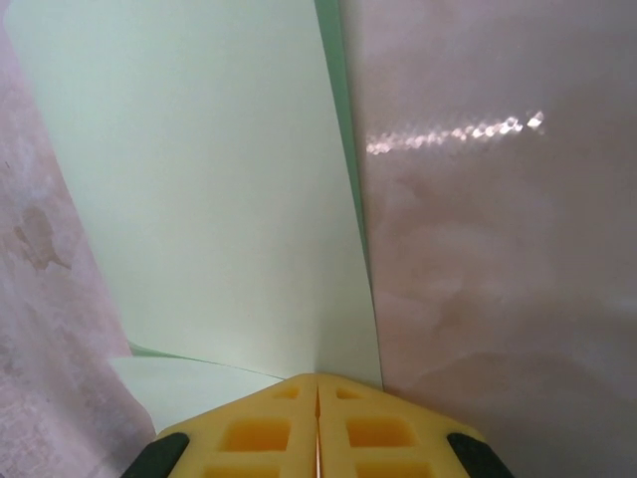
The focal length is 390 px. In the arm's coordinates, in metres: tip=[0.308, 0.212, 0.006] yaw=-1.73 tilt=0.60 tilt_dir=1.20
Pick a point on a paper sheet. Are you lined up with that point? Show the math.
Paper sheet: pixel (189, 114)
Going straight down, the gripper lands at: (324, 388)
Error right in the image: about -0.035 m
Error up in the image: about 0.063 m
Image right, in the arm's axes = (cos(yaw), sin(yaw)) = (cos(-1.73), sin(-1.73)) = (-0.159, -0.987)
Image up, in the arm's axes = (-sin(yaw), cos(yaw)) = (0.987, -0.159)
Move = error right * image right + error up * image up = -0.035 * (-0.159, -0.987) + 0.063 * (0.987, -0.159) = (0.068, 0.025) m
Goal = tip + move = (0.308, 0.212) + (0.068, 0.025) = (0.376, 0.237) m
Length of the move = sqrt(0.068^2 + 0.025^2) = 0.072 m
Lined up (within 0.02 m)? 0.072 >= 0.02, so no
